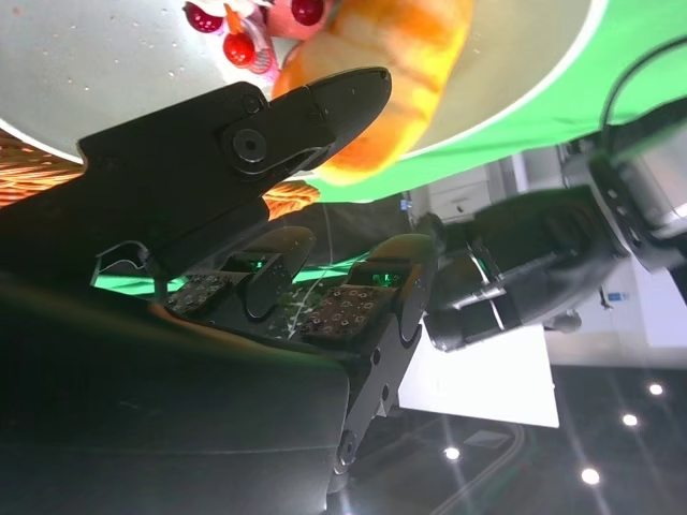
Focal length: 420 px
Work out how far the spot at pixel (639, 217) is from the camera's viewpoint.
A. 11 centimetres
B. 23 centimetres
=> B
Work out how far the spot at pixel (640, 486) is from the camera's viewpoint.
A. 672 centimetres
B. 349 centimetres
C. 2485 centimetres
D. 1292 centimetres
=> B
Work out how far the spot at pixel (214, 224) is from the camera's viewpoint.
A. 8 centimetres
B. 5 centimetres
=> A
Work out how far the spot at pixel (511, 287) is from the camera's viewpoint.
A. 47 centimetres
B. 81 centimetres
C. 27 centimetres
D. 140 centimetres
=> C
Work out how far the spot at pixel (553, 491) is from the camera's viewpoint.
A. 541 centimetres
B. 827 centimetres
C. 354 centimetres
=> C
